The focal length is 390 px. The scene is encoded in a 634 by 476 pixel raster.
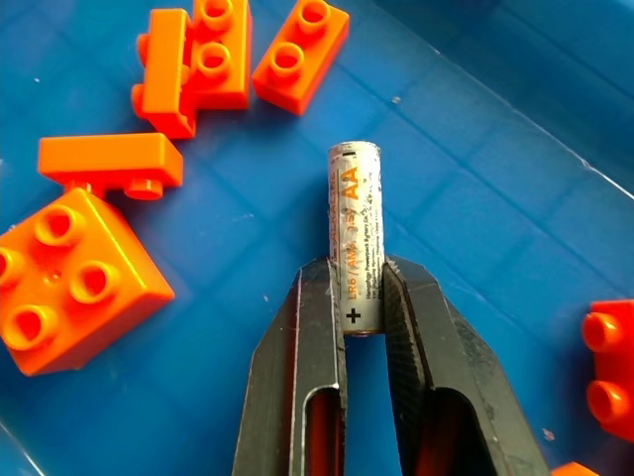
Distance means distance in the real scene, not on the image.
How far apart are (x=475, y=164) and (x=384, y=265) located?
0.052m

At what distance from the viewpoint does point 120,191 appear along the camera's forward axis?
0.368ft

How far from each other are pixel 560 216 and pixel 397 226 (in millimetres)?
49

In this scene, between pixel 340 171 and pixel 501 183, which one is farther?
pixel 501 183

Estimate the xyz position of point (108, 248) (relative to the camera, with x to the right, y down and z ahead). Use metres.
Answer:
(-0.046, 0.002, 0.087)

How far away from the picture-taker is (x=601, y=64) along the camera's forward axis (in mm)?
118

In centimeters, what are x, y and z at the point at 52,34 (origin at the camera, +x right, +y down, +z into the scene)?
(-8.3, -6.5, 12.4)

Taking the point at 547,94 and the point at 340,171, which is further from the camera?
the point at 547,94

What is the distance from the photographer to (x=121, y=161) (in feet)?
0.322

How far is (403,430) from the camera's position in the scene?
70 mm

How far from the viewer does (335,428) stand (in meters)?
0.061

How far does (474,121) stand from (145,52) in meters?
0.100

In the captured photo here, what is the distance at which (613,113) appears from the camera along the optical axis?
119 mm

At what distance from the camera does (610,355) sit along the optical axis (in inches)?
3.76

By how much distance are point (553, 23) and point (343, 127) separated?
0.073 meters

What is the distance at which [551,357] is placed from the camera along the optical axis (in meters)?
0.105
